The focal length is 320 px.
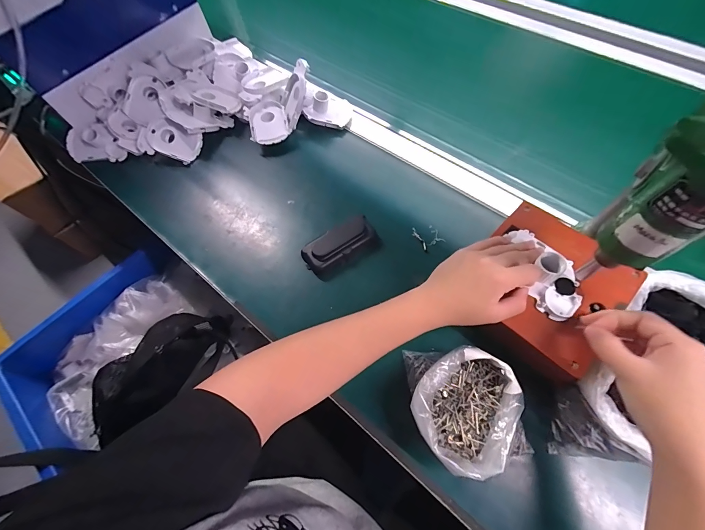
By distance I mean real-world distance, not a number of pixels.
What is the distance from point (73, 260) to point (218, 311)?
1051 millimetres

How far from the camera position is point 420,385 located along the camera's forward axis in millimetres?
324

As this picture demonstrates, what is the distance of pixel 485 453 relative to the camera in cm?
30.6

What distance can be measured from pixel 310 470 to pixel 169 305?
41.2 centimetres

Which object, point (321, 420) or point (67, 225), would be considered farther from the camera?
point (67, 225)

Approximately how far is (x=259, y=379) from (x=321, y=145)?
16.10 inches

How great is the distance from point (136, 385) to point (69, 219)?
0.964 meters

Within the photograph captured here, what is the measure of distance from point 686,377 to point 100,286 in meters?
0.842

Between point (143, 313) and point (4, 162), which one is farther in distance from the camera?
point (4, 162)

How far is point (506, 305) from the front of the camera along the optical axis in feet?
1.056

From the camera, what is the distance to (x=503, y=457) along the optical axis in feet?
0.964

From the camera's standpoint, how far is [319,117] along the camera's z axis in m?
0.548

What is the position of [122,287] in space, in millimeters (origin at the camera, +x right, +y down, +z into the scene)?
(-474, 47, 661)

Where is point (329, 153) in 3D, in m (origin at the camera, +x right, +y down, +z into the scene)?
(-0.039, -0.194, 0.556)

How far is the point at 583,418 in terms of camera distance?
12.82 inches

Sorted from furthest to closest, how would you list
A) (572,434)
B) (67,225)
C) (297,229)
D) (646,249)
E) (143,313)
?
(67,225) > (143,313) > (297,229) > (572,434) > (646,249)

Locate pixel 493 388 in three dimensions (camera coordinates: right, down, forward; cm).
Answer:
(14.9, 13.0, 33.8)

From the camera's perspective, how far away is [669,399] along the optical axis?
0.226 meters

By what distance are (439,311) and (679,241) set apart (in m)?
0.180

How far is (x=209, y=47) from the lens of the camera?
1.881 ft

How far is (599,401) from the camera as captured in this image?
1.024ft

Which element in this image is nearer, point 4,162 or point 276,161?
point 276,161

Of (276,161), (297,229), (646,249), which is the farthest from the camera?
(276,161)
